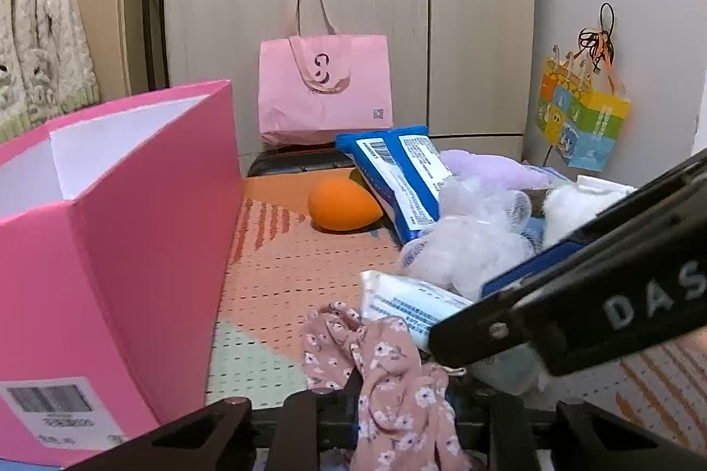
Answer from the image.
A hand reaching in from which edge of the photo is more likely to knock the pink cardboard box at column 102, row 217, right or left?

left

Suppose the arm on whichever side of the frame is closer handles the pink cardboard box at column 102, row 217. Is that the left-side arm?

yes

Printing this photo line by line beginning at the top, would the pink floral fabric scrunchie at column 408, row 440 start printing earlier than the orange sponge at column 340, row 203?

no

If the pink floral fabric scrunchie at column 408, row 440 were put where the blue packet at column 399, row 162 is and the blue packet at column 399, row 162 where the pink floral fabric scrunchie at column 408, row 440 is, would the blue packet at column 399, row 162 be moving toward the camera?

yes

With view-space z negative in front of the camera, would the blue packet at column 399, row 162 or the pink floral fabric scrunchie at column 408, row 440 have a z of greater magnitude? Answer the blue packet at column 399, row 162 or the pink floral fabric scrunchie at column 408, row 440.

the blue packet

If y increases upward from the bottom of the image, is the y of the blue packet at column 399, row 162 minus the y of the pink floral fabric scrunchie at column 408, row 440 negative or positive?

positive

